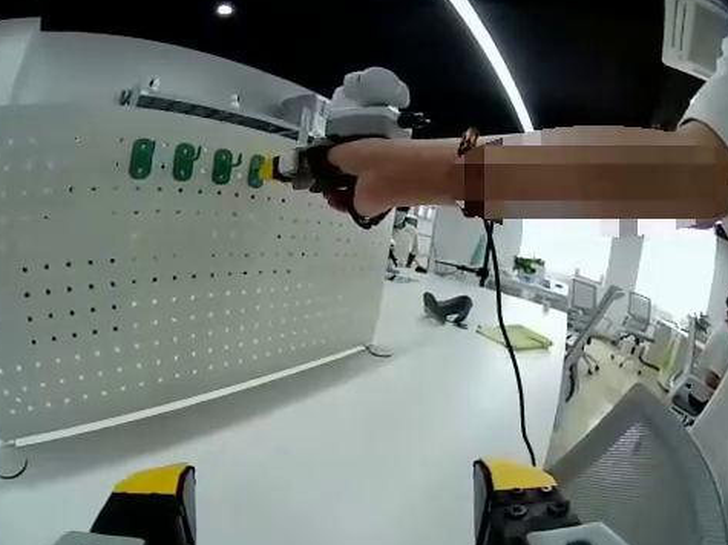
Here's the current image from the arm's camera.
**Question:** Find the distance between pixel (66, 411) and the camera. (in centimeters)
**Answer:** That's 22.4 centimeters.

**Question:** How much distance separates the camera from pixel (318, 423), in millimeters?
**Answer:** Close to 396 millimeters.

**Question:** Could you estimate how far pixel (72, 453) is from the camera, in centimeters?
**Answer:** Somewhere near 20.2 centimeters.

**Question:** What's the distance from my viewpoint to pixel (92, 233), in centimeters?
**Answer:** That's 24.2 centimeters.

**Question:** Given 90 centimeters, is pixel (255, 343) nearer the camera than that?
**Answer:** Yes

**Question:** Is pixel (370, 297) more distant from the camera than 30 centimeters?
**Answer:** Yes

